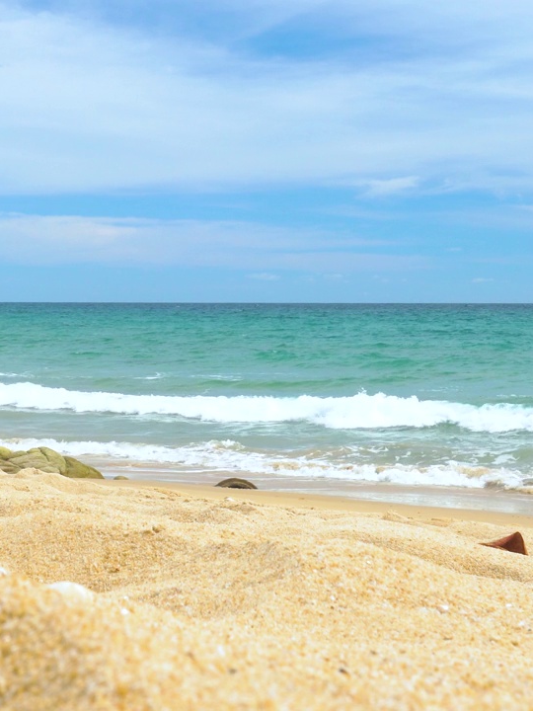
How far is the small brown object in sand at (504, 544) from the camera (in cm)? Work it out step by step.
Edge pixels: (480, 542), (528, 553)
Physical size ≈ 30.4 cm
Size in the image = sqrt((528 - 480)^2 + (553 - 542)^2) = 49 px
Focal length ≈ 880 px
Distance = focal length * physical size / size in the image = 880 * 30.4 / 49 = 546.0 cm
